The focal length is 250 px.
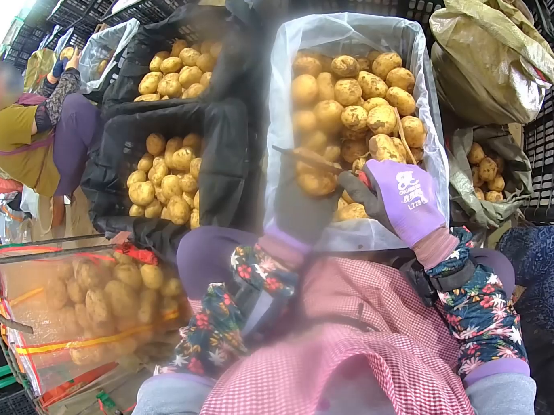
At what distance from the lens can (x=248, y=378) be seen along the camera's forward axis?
171mm

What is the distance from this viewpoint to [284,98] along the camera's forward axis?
0.49 metres

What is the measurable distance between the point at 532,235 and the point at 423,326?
42.0 centimetres

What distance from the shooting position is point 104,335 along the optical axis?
1.335ft

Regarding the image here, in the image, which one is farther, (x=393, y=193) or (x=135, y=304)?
(x=135, y=304)

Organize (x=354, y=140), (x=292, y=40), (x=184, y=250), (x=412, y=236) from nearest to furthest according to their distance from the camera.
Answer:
(x=412, y=236) < (x=184, y=250) < (x=292, y=40) < (x=354, y=140)

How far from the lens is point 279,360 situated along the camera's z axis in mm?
196

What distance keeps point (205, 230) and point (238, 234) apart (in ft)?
0.19

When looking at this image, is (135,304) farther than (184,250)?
Yes

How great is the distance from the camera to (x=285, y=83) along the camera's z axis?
19.24 inches

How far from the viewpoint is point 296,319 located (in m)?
0.36

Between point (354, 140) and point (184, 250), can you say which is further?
point (354, 140)

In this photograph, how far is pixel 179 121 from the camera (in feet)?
1.95

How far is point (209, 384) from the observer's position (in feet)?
0.60

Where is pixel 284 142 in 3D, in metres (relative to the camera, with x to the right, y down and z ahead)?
(0.014, -0.128, 0.477)

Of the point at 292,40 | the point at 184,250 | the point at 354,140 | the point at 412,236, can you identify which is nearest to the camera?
the point at 412,236

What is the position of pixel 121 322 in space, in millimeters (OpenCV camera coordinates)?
(-370, 257, 449)

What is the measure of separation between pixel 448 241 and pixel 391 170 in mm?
110

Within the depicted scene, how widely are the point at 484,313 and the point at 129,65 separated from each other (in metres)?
1.10

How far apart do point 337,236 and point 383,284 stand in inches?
4.52

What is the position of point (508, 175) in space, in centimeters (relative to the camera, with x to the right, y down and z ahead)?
(65.0, -10.3, 47.4)

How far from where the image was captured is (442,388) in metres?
0.14

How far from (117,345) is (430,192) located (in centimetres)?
71.6
